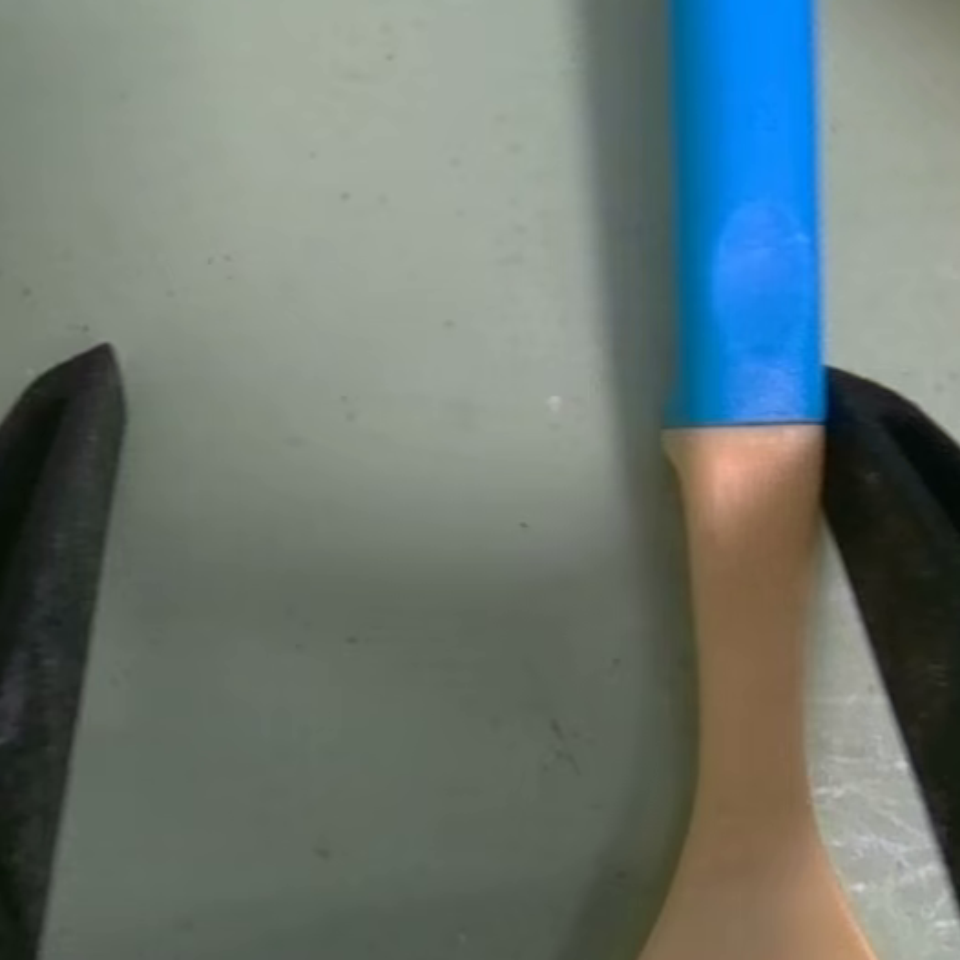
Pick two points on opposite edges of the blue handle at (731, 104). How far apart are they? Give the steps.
True size ≈ 1.3 cm
Edge pixels: (672, 105), (818, 104)
Size in pixels = √((818 − 672)² + (105 − 104)²) = 146 px
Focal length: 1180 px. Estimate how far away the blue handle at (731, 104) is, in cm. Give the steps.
Distance from the camera = focal length × true size / size in pixels = 1180 × 1.3 / 146 = 10.5 cm
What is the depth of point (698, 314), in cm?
11.2
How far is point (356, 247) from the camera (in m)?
0.122
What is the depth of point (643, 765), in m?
0.121
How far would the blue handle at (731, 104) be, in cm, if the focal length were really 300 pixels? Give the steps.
Distance from the camera = focal length × true size / size in pixels = 300 × 1.3 / 146 = 2.7 cm
